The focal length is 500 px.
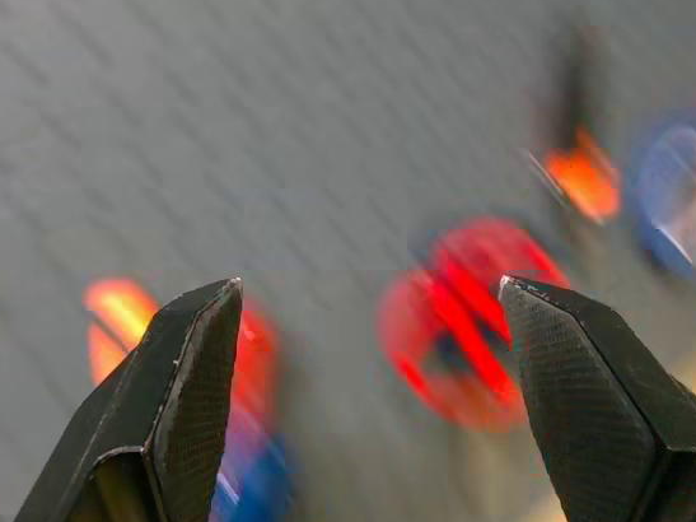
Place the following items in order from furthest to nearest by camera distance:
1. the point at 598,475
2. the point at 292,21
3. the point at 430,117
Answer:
the point at 430,117
the point at 292,21
the point at 598,475

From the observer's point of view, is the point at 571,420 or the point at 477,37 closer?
the point at 571,420

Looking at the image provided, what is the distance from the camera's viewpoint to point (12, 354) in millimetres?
197

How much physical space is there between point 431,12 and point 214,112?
127 millimetres

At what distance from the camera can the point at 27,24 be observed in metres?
0.178

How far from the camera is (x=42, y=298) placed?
198 millimetres

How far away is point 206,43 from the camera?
0.687 feet

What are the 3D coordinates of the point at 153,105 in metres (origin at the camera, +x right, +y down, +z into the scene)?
(-0.081, -0.065, 0.204)

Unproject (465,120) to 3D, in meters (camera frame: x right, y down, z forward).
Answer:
(0.065, -0.079, 0.281)

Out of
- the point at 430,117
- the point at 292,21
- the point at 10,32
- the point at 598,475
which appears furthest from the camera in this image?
the point at 430,117

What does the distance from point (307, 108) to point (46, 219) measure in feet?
0.403

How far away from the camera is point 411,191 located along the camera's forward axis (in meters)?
0.273

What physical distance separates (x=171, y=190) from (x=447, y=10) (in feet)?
0.559

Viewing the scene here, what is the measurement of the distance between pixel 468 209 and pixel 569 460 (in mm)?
222

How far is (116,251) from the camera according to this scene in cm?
20.8

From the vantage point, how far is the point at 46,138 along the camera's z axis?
18.8 cm

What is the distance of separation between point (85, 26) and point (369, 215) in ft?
0.499

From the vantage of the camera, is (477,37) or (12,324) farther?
(477,37)

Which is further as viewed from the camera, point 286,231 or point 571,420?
point 286,231

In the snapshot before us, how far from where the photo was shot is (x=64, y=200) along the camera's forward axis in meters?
0.195

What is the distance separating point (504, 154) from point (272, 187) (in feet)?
0.473

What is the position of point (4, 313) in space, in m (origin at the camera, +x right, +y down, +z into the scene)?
(-0.137, 0.021, 0.193)

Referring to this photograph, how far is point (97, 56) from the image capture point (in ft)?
0.626
